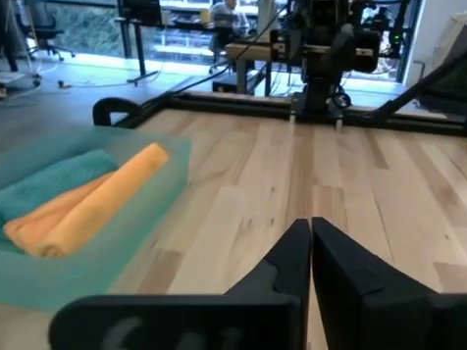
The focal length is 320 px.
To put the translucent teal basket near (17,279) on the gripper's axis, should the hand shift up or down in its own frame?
down
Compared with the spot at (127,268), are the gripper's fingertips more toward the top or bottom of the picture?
top
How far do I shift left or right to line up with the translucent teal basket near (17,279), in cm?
left: 20.9 cm
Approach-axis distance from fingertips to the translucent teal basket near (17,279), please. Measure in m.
~0.101 m
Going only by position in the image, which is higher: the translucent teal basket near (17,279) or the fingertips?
the fingertips
